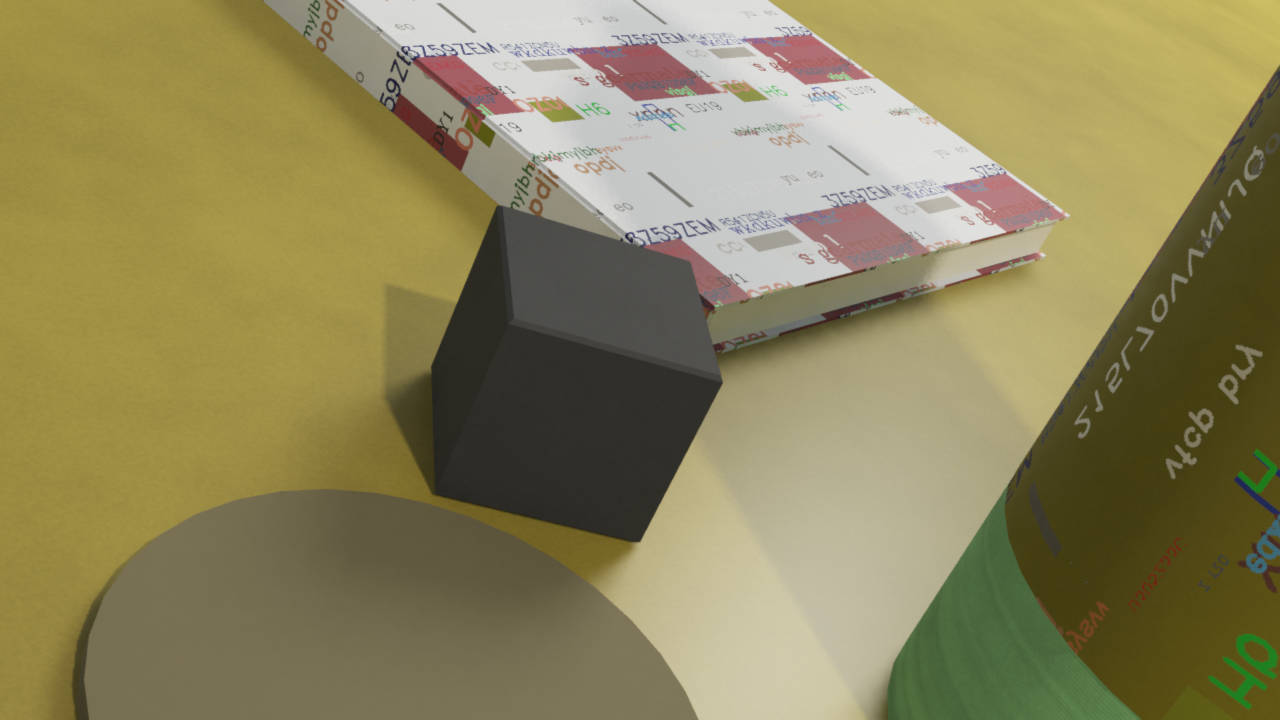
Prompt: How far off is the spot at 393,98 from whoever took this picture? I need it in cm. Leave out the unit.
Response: 38.2

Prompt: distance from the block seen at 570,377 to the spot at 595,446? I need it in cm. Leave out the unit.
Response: 1.4

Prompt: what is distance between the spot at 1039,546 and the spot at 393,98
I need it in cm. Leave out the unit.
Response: 19.5

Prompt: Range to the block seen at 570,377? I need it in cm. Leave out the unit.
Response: 26.6

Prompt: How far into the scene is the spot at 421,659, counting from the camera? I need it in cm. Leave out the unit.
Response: 23.9

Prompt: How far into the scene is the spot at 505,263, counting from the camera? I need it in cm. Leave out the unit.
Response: 27.3

